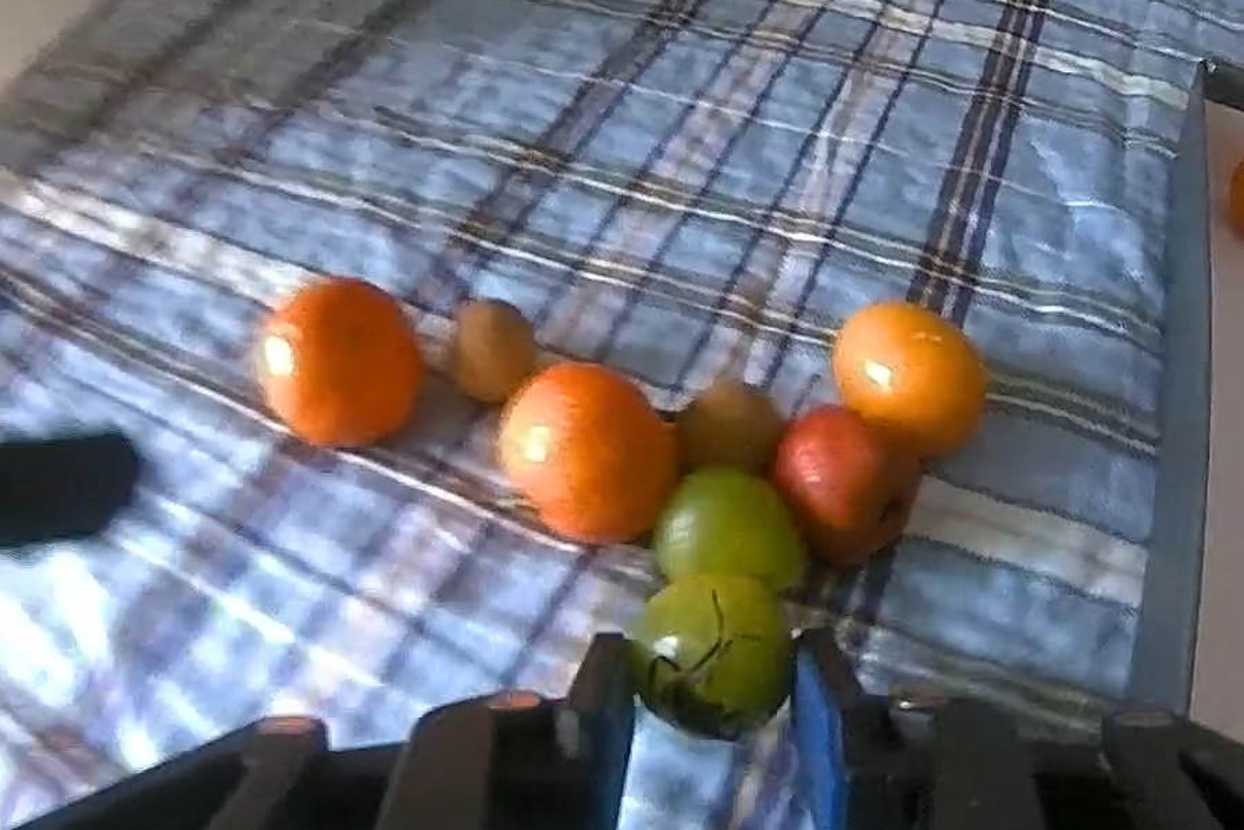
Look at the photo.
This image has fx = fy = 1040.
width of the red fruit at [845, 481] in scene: 2.6 centimeters
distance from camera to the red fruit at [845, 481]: 20.7 centimeters
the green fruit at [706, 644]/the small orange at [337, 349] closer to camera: the green fruit
